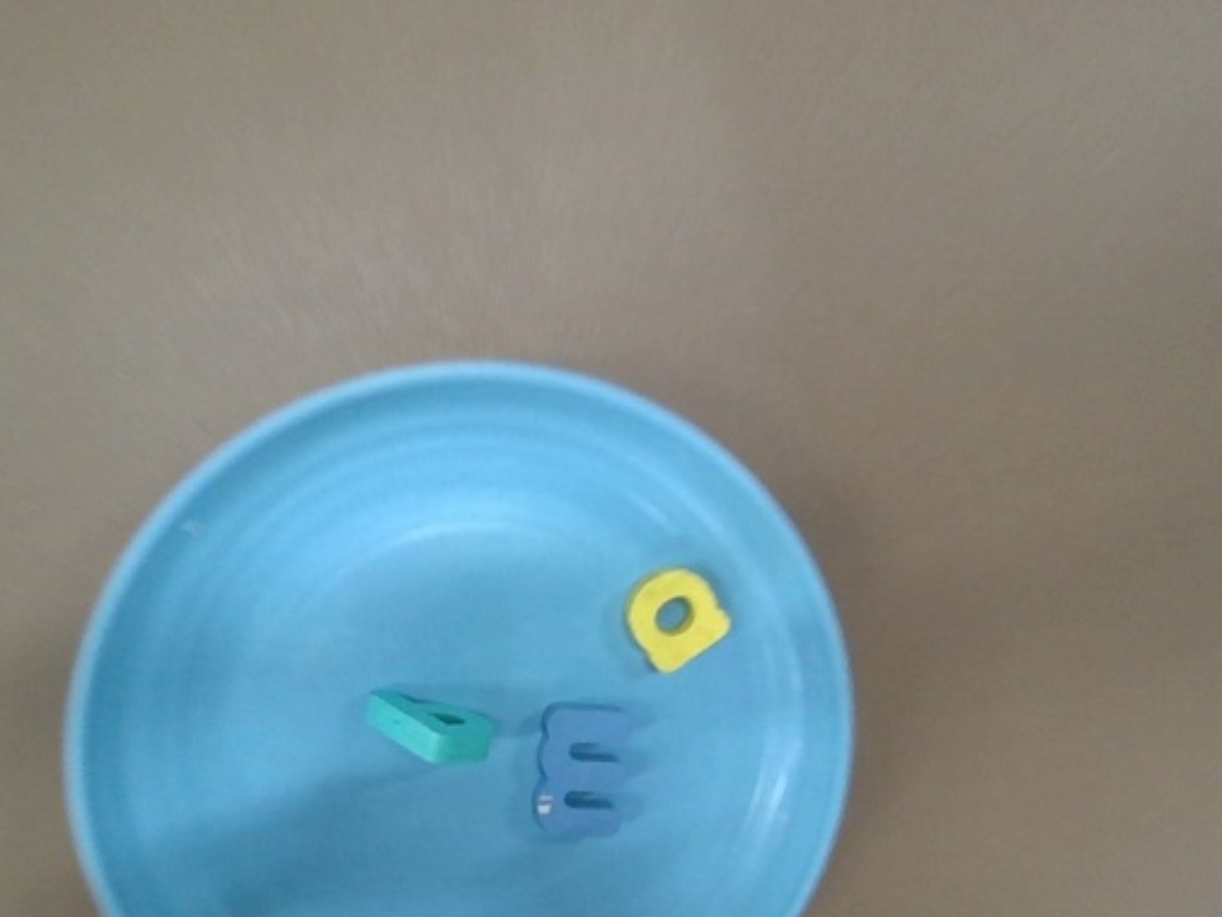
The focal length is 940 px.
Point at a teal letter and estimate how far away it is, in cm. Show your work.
Pixel: (427, 724)
Opposite edges: (367, 716), (489, 746)
Apparent size = √((489 - 367)² + (746 - 716)²) = 126 px
Real size ≈ 3.3 cm
Depth = focal length · real size / apparent size = 940 · 3.3 / 126 = 24.6 cm
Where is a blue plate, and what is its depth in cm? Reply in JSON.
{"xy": [209, 729], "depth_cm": 24.1}
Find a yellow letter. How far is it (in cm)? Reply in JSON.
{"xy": [673, 620], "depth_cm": 26.0}
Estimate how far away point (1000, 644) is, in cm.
28.5
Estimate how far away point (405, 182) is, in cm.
24.0
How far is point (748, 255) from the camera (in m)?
0.257
